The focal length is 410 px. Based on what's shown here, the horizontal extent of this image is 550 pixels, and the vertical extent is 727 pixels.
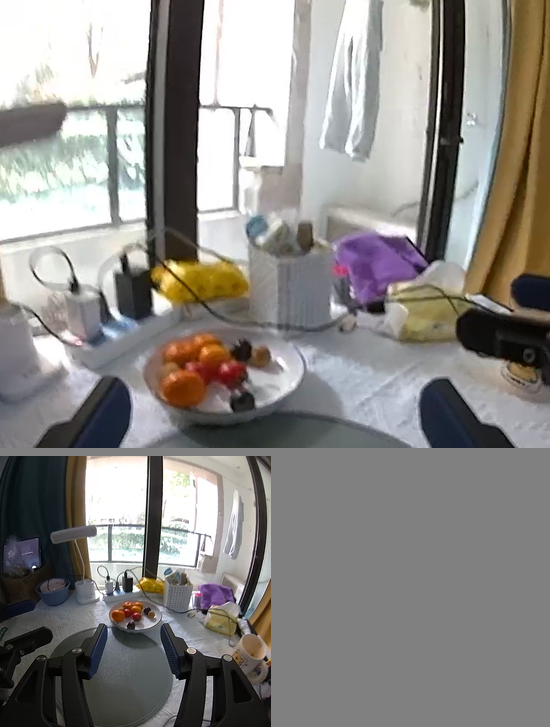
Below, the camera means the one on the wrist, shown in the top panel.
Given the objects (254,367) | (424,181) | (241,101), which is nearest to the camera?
(254,367)

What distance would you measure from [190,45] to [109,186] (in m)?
0.30

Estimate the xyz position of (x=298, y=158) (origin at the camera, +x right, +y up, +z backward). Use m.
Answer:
(0.138, 0.393, -2.443)

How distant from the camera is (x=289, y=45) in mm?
2092

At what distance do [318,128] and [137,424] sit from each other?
7.278ft

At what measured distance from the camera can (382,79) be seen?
1652mm

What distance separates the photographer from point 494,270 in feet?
3.68

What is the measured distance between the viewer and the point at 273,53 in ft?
6.80

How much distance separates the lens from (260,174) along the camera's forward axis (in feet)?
7.88

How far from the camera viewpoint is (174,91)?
0.60 metres

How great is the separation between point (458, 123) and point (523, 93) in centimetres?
23.3

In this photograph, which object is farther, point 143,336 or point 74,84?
point 74,84

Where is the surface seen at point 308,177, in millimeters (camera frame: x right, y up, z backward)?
(201, 282, -2498)

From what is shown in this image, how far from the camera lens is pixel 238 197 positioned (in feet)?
8.11

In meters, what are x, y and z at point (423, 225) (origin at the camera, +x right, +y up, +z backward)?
(0.453, 0.002, -1.203)

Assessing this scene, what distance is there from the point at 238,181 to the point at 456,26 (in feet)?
5.31

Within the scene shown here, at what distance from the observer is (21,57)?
0.55m

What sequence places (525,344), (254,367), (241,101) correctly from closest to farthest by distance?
(525,344)
(254,367)
(241,101)

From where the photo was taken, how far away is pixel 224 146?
7.641 ft

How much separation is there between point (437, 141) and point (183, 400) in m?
1.02

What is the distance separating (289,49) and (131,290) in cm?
192.6

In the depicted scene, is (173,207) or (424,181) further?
(424,181)

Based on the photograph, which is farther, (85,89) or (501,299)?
(501,299)
